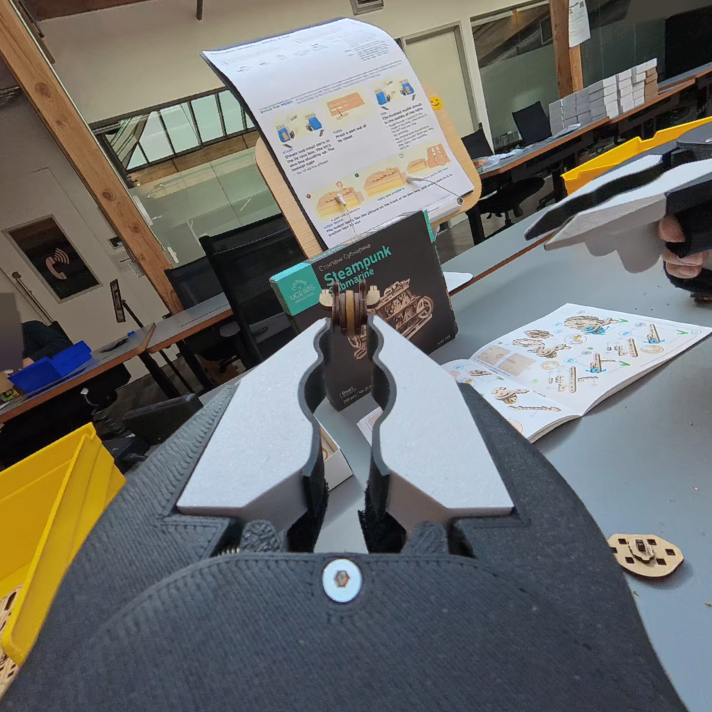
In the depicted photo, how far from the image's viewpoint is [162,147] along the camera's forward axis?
142.79 inches

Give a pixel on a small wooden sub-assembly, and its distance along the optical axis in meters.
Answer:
(348, 304), 0.140 meters

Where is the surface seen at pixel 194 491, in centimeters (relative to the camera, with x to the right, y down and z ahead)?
(-3.3, 2.7, 6.7)

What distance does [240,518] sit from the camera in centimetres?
6.4

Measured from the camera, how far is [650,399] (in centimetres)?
25.6

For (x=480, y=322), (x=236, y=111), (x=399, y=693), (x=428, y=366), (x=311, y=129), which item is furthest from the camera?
(x=236, y=111)

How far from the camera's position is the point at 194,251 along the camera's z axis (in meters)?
4.01

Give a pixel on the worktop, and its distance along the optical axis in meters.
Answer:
(640, 489), 0.205 meters

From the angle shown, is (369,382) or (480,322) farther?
(480,322)

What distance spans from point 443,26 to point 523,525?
6121 mm

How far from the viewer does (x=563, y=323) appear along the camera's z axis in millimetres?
383

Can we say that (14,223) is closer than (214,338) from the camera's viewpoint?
No

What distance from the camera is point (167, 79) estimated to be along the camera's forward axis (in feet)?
10.35

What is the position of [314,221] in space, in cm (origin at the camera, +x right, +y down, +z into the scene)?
(-6.2, -20.3, 49.2)

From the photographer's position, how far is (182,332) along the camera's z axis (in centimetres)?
155.5

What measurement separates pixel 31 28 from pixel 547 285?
4369 millimetres

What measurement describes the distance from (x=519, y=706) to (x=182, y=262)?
4.68 m

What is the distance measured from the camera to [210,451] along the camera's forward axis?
76 mm

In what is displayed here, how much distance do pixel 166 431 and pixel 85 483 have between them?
0.633ft
